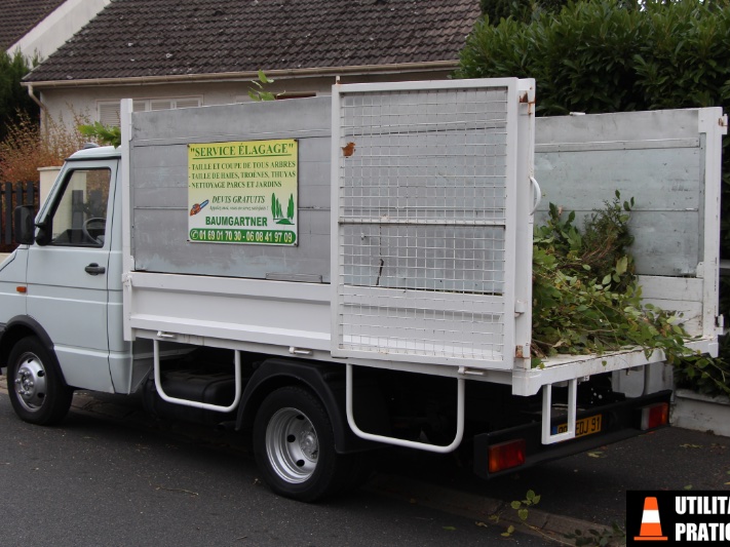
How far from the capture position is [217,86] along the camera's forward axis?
16.8 m

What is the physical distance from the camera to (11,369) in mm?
7961

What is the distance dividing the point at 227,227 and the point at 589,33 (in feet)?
12.0

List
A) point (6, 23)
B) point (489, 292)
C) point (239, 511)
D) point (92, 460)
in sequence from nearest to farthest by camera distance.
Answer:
1. point (489, 292)
2. point (239, 511)
3. point (92, 460)
4. point (6, 23)

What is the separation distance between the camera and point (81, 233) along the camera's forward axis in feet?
24.2

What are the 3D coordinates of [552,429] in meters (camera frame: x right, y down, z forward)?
(1.05, 0.87, 5.20)

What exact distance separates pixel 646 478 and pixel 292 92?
1093 cm

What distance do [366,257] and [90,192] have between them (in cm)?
298

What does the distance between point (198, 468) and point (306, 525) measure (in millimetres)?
1550

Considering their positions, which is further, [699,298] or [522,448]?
[699,298]

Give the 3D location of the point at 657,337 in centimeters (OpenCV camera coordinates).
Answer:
(179, 39, 571)

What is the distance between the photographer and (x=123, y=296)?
6.92m

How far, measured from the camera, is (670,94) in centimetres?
750

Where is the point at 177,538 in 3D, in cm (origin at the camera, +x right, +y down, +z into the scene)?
(-108, 153, 537)

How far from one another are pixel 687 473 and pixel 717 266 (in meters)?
1.57

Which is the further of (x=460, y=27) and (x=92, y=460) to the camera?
(x=460, y=27)

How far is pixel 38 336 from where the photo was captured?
758cm

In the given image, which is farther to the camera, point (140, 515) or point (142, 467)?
point (142, 467)

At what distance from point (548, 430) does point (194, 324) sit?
265cm

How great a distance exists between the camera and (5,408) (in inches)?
341

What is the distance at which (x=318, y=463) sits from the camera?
576 centimetres

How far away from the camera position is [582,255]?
20.9 feet

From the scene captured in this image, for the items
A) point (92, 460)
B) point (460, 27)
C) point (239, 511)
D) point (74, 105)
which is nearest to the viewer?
point (239, 511)
